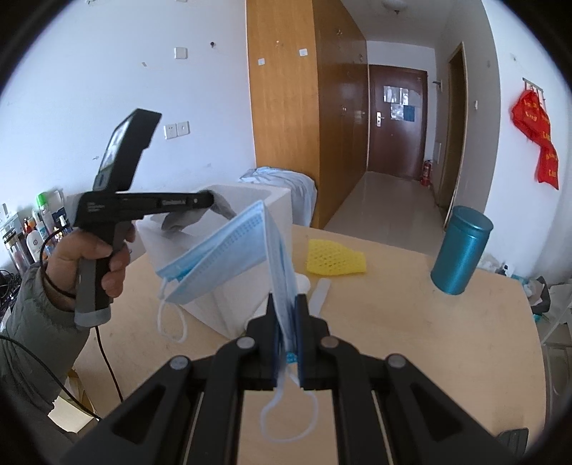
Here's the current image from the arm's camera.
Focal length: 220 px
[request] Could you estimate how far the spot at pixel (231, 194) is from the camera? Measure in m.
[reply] 0.36
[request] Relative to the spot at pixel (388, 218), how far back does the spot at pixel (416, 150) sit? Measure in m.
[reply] 0.91
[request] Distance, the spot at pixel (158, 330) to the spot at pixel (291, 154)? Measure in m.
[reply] 1.61
